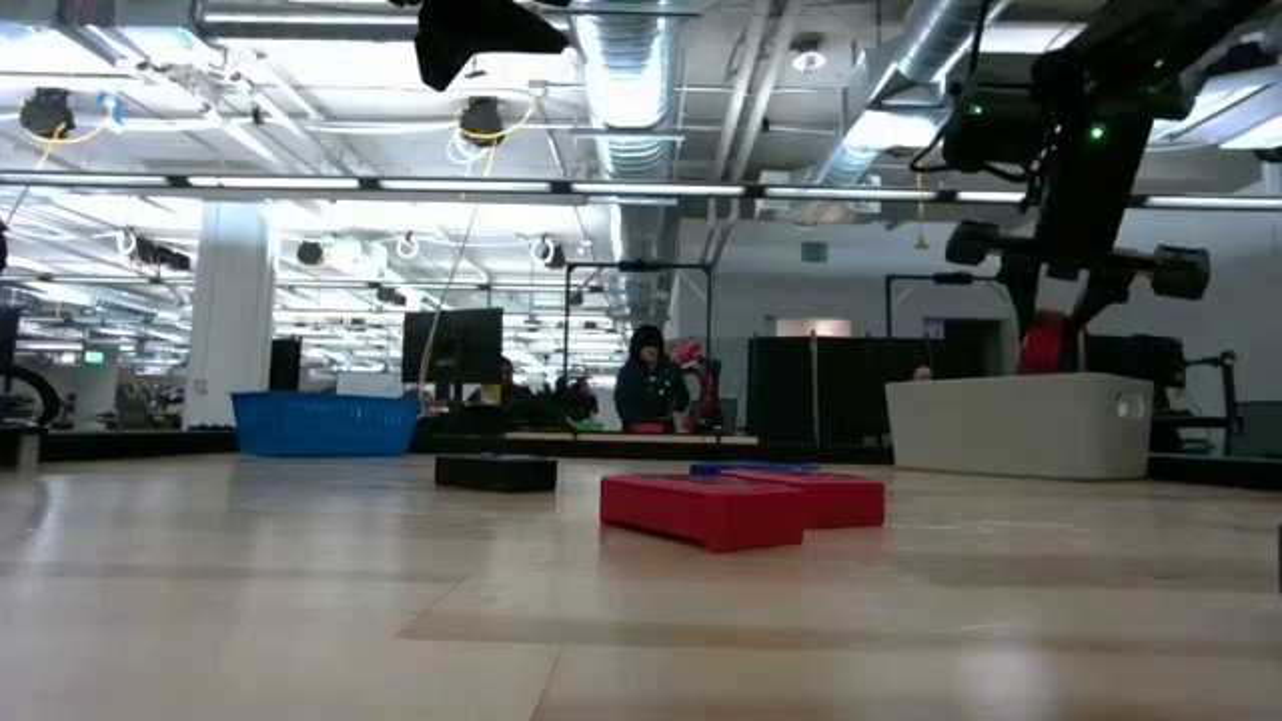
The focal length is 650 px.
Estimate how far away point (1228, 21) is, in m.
0.445
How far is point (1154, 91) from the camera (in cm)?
44.5
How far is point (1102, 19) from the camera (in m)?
0.455
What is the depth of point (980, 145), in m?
0.512
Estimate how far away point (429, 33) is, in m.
0.414
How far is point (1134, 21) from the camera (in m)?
0.440
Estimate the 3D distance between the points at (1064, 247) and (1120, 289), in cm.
5.8
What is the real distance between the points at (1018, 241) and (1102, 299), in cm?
7.8
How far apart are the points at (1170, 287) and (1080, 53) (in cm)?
18.3
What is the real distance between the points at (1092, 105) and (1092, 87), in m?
0.063
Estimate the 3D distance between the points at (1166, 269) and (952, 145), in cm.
17.9
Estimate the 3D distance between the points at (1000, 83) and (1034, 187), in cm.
10.5
